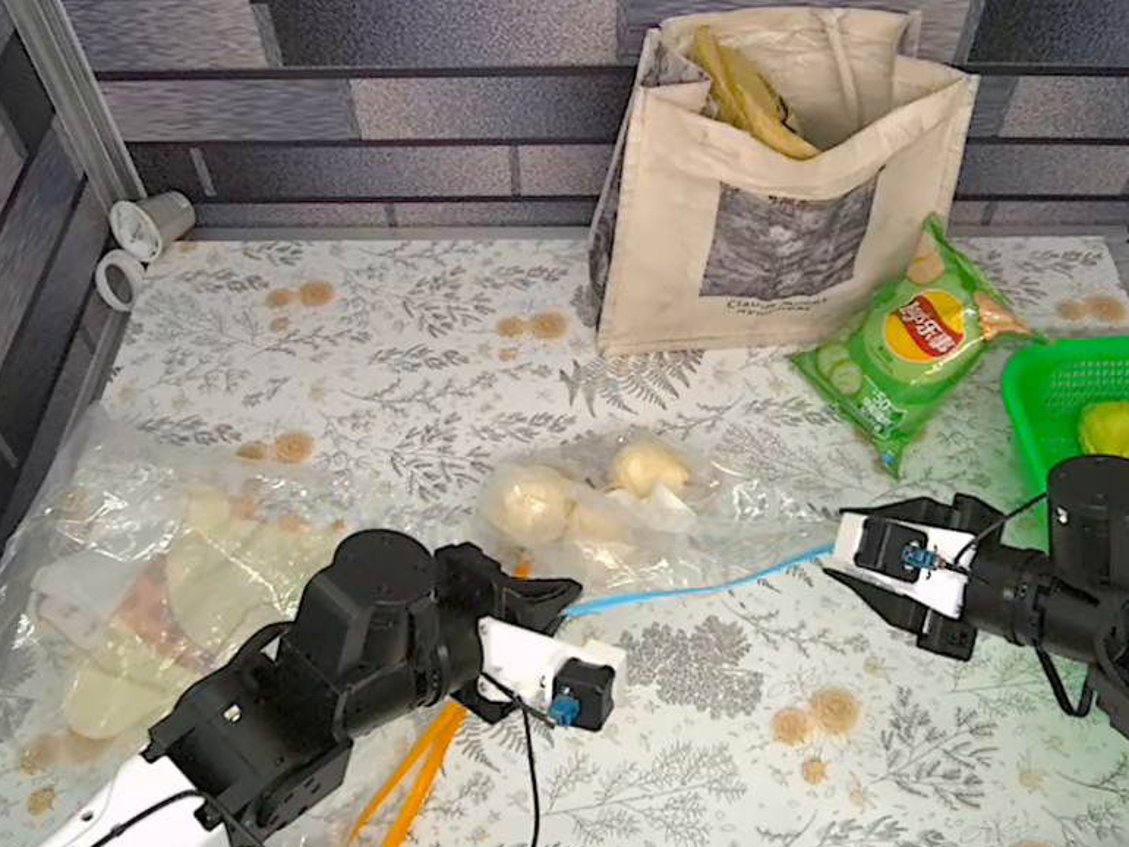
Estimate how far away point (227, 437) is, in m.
1.063
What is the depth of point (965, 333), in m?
0.974
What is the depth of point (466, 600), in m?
0.671
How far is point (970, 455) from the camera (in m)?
1.051
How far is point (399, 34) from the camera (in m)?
1.076
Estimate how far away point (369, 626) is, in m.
0.561
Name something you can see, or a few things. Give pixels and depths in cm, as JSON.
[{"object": "green chips bag", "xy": [885, 372], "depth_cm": 101.4}, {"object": "beige canvas tote bag", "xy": [759, 178], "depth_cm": 91.1}, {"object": "yellow snack packet in tote", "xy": [741, 91], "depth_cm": 96.9}]
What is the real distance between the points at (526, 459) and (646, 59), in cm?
40.1
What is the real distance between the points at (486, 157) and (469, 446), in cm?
34.3
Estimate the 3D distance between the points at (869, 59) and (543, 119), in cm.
34.7
